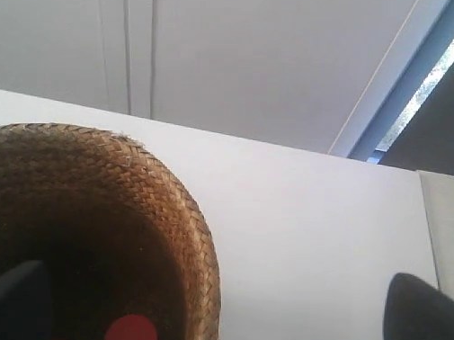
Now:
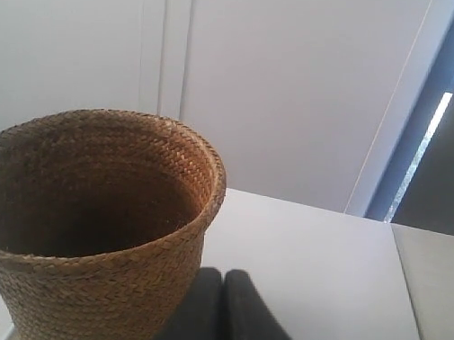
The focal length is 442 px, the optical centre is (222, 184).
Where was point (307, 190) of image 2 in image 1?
[311, 88]
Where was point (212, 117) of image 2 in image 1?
[193, 2]
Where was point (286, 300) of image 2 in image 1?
[293, 304]
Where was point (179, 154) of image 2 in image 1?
[146, 191]
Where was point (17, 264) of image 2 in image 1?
out of view
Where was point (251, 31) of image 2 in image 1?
out of view
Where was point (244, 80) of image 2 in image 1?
out of view
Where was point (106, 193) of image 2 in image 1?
[50, 221]
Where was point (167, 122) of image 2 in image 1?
[124, 147]
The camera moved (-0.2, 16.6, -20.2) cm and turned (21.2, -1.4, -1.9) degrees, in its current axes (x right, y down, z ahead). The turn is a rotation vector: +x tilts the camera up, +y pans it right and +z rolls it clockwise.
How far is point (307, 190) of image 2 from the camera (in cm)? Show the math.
Match in image 1: (311, 88)
Lens distortion: small
Without the rotation = (311, 88) rotated by (-21.2, 1.4, 1.9) degrees = (322, 257)
Parallax in y = 257 - 190 = 67 px
Pixels from centre = 257 - 184 = 73 px
Depth = (focal length * move down - pixels from centre * move ahead) / parallax = (442 * 16.6 - 73 * (-20.2)) / 67 = (7337.2 - (-1474.6)) / 67 = 8811.8 / 67 = 131.5 cm
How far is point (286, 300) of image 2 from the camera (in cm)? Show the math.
Match in image 1: (293, 304)
Lens distortion: small
Without the rotation = (293, 304) rotated by (-21.2, 1.4, 1.9) degrees = (312, 514)
Parallax in y = 514 - 300 = 214 px
Pixels from centre = 514 - 184 = 330 px
Depth = (focal length * move down - pixels from centre * move ahead) / parallax = (442 * 16.6 - 330 * (-20.2)) / 214 = (7337.2 - (-6666)) / 214 = 14003.2 / 214 = 65.4 cm
